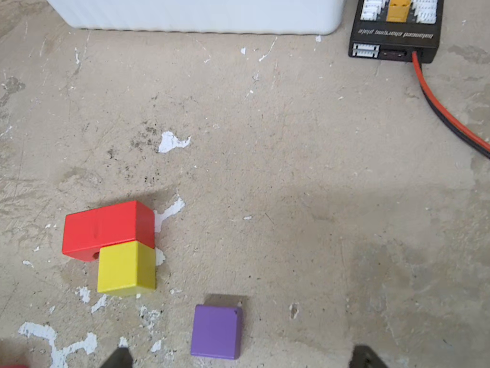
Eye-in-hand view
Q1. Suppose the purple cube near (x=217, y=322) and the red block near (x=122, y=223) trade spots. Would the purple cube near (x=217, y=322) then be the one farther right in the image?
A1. no

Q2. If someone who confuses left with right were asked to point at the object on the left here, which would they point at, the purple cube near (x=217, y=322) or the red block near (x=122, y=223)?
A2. the purple cube

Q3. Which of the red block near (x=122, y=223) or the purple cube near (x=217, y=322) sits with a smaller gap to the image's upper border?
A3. the red block

